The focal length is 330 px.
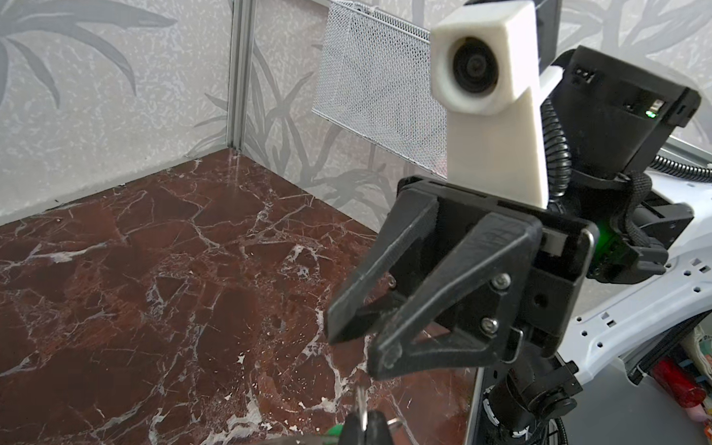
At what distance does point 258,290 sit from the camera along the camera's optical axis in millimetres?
534

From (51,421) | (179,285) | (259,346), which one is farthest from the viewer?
(179,285)

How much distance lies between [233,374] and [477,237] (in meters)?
0.395

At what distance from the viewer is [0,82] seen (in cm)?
47.1

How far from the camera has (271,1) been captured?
28.77 inches

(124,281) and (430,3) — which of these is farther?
(430,3)

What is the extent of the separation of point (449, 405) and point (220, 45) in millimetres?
802

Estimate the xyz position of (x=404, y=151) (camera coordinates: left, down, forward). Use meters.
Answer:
(-0.091, -0.122, 0.625)

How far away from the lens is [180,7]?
25.50 inches

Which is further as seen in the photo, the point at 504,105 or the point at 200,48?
the point at 200,48

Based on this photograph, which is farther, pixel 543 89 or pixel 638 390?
pixel 638 390

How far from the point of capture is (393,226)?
5.99 inches

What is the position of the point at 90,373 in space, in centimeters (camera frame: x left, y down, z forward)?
(30.1, 16.2, 37.8)

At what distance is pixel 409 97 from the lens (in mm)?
639

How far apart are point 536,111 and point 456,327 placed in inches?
3.63

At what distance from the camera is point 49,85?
0.521 metres

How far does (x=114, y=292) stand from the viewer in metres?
0.463

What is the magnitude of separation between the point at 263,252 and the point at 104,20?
1.369 ft

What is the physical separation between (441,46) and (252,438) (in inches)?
16.07

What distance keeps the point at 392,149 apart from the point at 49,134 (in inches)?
21.82

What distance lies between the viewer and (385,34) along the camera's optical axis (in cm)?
61.8

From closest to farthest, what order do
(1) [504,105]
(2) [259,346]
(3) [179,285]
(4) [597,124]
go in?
(1) [504,105]
(4) [597,124]
(2) [259,346]
(3) [179,285]

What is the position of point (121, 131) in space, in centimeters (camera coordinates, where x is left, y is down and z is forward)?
(43.8, -15.6, 64.6)
